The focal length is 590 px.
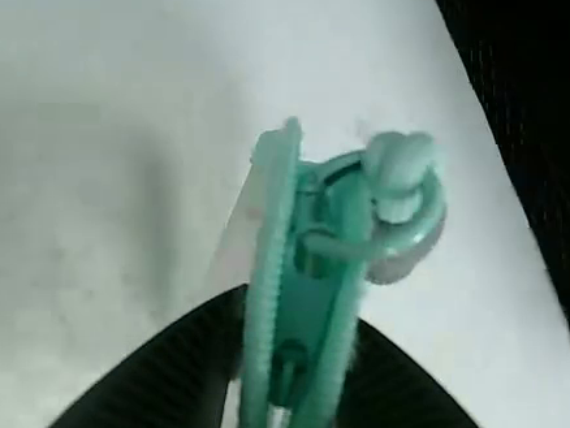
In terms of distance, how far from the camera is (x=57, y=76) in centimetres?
31.9

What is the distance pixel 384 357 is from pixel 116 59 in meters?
0.272

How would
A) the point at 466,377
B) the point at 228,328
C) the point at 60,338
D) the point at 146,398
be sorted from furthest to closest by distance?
the point at 466,377 > the point at 60,338 > the point at 228,328 > the point at 146,398

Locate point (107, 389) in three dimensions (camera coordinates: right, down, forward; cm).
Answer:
(-2.9, 2.9, 9.8)

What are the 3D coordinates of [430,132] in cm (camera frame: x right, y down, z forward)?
(10.4, -5.9, 41.9)

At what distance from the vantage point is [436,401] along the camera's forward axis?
0.323ft

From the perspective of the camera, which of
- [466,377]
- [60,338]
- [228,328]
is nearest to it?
[228,328]

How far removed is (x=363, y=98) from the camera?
398 millimetres

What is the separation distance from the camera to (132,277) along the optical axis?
321 mm

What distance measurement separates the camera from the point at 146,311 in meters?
0.323

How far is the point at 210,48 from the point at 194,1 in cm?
3.0

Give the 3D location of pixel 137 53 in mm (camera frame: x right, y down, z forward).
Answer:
(-85, -92, 338)

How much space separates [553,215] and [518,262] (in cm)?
14.1

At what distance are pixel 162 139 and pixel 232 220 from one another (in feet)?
0.203

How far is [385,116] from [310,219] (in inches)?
11.58

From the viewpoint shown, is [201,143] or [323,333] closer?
[323,333]

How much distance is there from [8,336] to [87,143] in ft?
0.347

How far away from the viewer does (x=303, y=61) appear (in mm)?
382

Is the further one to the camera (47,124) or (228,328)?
(47,124)

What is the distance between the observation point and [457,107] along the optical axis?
17.07 inches

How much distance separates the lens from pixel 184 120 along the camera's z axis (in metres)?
0.344

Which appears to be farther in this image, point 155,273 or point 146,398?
point 155,273

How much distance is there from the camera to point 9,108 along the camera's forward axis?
306mm
